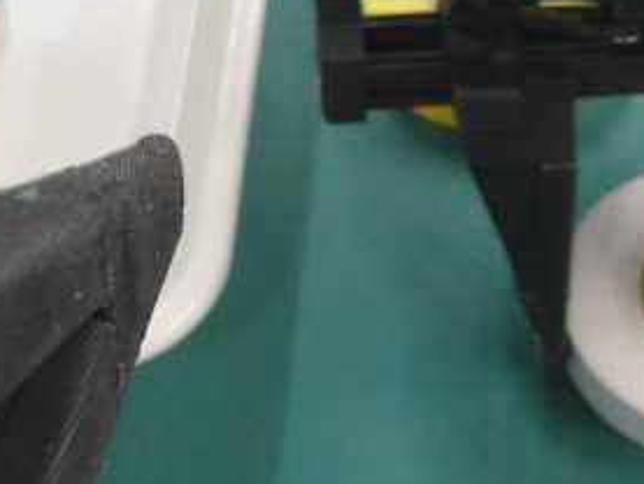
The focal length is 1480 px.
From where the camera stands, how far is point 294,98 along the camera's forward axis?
17.34 inches

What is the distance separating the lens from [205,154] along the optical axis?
0.39 metres

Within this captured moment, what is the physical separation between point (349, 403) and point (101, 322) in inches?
9.87

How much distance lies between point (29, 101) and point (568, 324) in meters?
0.18

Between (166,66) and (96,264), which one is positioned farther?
(166,66)

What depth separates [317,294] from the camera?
408 mm

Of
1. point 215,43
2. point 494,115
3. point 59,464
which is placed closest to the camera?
point 59,464

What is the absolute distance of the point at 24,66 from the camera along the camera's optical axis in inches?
17.67

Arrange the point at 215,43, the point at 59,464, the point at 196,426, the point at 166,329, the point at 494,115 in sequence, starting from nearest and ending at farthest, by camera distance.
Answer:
the point at 59,464 → the point at 494,115 → the point at 166,329 → the point at 196,426 → the point at 215,43

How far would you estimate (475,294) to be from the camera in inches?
15.94

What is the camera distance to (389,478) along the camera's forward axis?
0.38 m

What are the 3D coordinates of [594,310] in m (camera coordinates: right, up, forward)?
(0.068, -0.017, 0.369)

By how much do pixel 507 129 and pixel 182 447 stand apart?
5.42 inches

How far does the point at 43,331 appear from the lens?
125 mm

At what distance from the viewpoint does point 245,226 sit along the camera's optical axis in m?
0.42

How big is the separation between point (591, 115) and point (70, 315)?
318mm

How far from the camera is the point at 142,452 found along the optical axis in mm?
389

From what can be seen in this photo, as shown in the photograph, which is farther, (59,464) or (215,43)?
(215,43)

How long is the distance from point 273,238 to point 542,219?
0.12 meters

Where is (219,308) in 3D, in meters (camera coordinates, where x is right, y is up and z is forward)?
(-0.028, -0.018, 0.408)

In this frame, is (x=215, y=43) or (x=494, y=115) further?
(x=215, y=43)

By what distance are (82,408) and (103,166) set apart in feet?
0.08

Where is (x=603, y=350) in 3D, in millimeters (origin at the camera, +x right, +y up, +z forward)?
(69, -27, 364)
